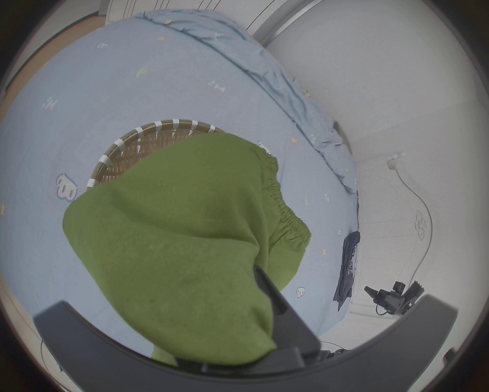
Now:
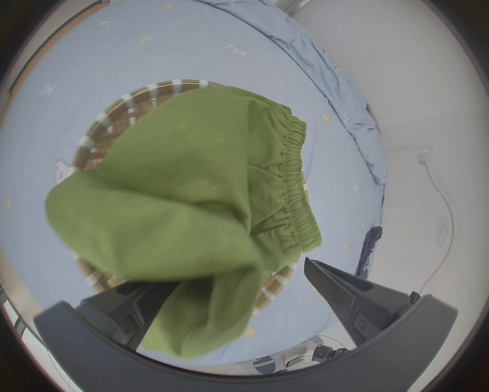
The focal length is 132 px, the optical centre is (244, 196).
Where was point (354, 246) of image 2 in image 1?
[334, 252]
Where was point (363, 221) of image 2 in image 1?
[339, 227]
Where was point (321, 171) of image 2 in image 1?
[292, 187]
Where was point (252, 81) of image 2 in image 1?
[230, 114]
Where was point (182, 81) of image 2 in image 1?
[179, 121]
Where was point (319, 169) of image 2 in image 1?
[290, 185]
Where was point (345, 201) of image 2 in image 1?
[318, 211]
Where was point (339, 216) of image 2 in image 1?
[314, 225]
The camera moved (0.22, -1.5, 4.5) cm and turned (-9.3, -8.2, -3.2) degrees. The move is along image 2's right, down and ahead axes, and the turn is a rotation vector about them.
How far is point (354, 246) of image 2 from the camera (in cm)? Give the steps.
Match in image 1: (334, 252)
Lens distortion: too large to triangulate
Depth by eye: about 46.0 cm
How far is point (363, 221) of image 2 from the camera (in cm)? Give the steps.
Match in image 1: (339, 227)
Lens distortion: too large to triangulate
Depth by eye: about 51.2 cm
